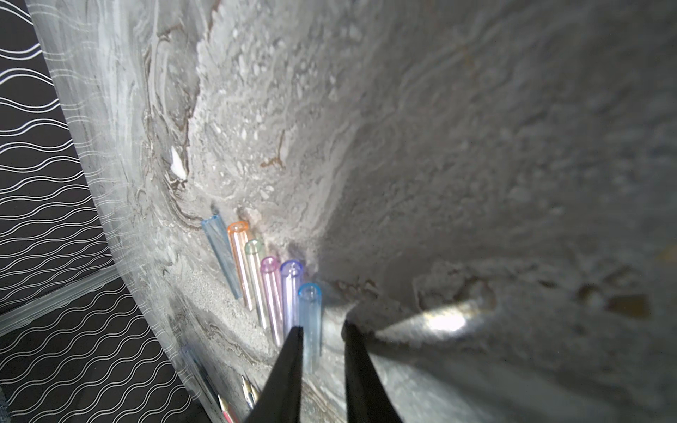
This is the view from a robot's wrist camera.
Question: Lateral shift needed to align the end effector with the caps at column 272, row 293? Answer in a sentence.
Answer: Relative to the jaws, the side-to-side position of the caps at column 272, row 293 is 3cm left.

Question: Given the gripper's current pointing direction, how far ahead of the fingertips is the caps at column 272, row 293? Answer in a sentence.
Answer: Along the tool axis, the caps at column 272, row 293 sits beyond the tool tip by 2cm.

